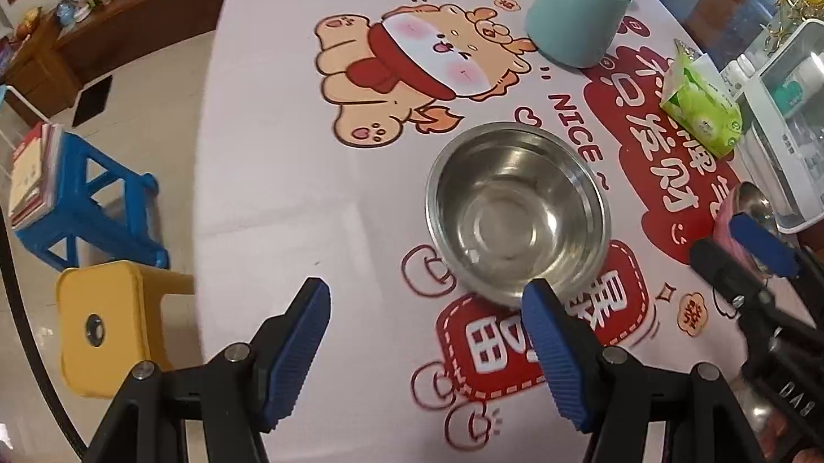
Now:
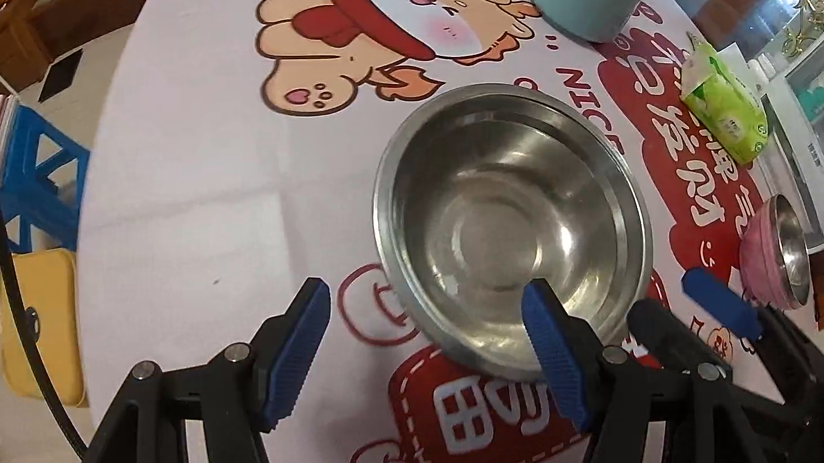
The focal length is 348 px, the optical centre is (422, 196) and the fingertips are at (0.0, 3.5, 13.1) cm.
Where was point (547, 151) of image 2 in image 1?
[537, 164]
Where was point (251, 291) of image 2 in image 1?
[344, 268]
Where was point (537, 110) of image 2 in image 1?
[529, 138]
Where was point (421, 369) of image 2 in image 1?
[457, 312]
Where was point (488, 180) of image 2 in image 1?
[497, 186]
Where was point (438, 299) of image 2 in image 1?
[467, 266]
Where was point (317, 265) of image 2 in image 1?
[389, 248]
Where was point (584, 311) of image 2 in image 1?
[563, 272]
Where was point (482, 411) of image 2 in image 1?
[498, 342]
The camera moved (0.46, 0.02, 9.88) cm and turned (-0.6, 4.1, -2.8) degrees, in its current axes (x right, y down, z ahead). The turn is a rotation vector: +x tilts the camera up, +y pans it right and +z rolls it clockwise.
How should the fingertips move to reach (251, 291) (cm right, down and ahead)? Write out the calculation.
In image 1: (344, 268)
Lens distortion: too large to triangulate
Estimated depth ≈ 15.8 cm
Right of the camera ≈ -8.7 cm
Down from the camera ≈ 4.9 cm
Offset = (right, down, depth) − fingertips = (-8.7, 4.9, 15.8) − (0.0, 3.5, 13.1) = (-8.7, 1.4, 2.7) cm
If I closed now, would that point be between the fingertips? no
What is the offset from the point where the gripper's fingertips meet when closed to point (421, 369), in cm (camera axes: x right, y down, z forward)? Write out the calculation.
In image 1: (457, 312)
Lens distortion: too large to triangulate
Estimated depth ≈ 16.0 cm
Right of the camera ≈ -0.1 cm
Down from the camera ≈ 8.7 cm
Offset = (right, down, depth) − fingertips = (-0.1, 8.7, 16.0) − (0.0, 3.5, 13.1) = (-0.1, 5.2, 2.9) cm
If I closed now, would that point be between the fingertips? no
